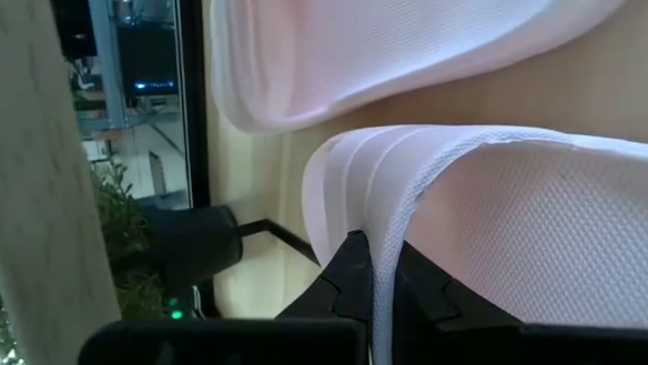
Guess how far the spot at pixel (544, 257) is from the lens. (in inches) Leave out the unit. 4.8
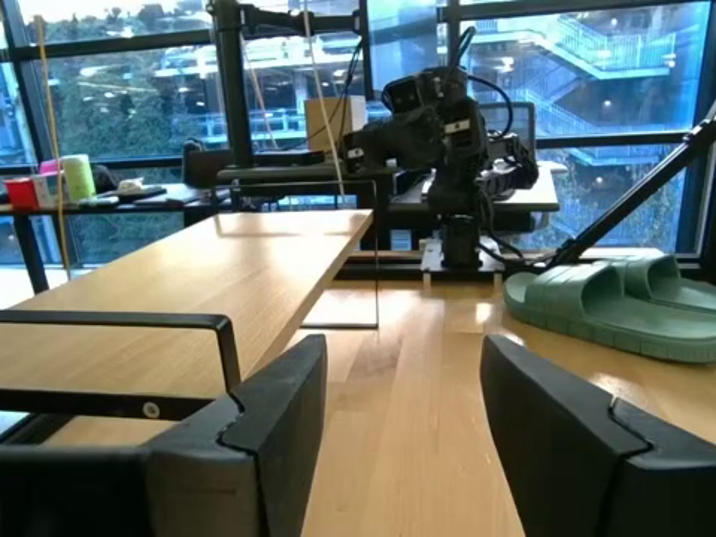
Guess how far the spot at pixel (710, 39) is from the lens. (in inches) Leave out the unit. 94.0
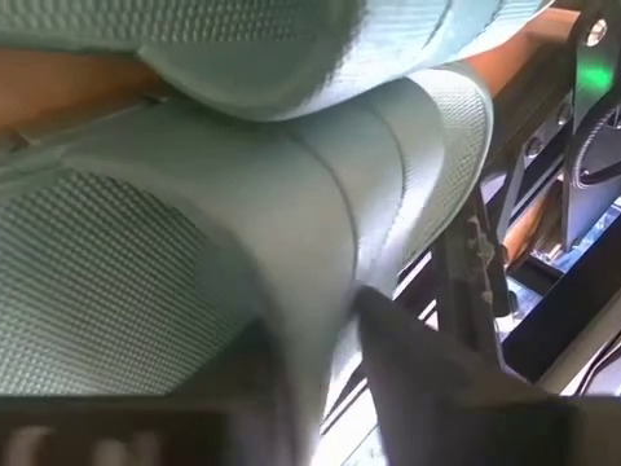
Guess how far the spot at pixel (179, 233) is from the lens. (in inches) Leave out the unit. 3.6
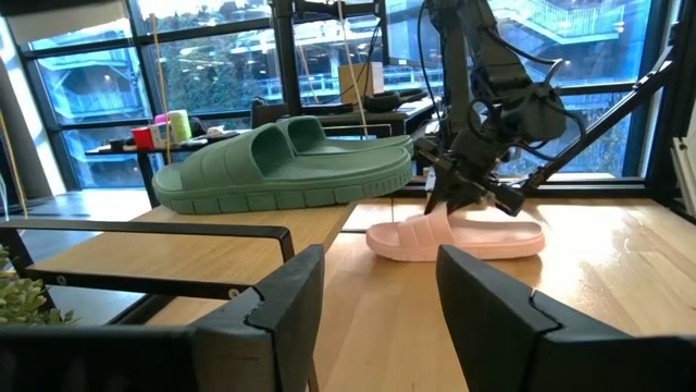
Guess how far the spot at pixel (567, 88) is from the lens. (in inches) Leave out the unit. 97.4
